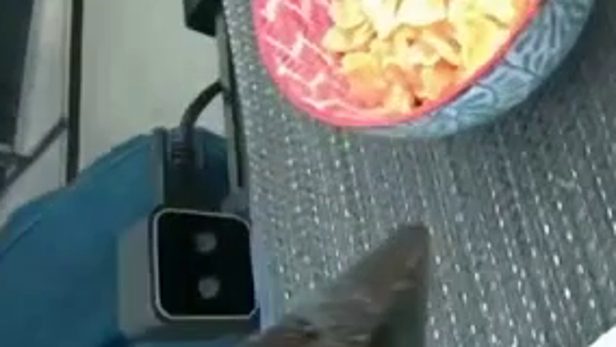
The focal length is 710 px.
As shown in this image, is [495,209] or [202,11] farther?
[202,11]

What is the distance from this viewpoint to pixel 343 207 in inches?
10.41

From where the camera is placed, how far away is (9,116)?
7.391 ft

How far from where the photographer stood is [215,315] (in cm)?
26.9

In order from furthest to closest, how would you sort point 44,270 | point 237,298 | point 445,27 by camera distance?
point 44,270 > point 237,298 > point 445,27

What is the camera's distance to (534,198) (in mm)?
207

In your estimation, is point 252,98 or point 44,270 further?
point 44,270

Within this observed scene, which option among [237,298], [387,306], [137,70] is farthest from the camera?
[137,70]

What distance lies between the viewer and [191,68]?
1758 mm

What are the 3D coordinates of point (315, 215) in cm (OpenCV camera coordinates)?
(0.4, 1.6, 27.3)

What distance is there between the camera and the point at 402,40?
0.21 m

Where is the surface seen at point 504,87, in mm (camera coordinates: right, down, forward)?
(50, -22, 174)

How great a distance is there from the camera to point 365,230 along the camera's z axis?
0.26 meters

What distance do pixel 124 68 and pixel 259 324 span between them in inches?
70.44

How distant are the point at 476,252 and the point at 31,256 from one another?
0.48m

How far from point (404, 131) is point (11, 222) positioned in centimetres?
55.2

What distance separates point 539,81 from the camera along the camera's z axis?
0.591 ft

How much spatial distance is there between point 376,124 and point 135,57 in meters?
1.84

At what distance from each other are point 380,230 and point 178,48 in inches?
64.45

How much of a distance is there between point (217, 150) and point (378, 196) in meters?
0.09

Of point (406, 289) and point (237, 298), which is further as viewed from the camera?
point (237, 298)

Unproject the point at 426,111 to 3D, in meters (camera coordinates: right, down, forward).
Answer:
(0.030, -0.016, 0.174)

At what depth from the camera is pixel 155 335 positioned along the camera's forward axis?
0.26m
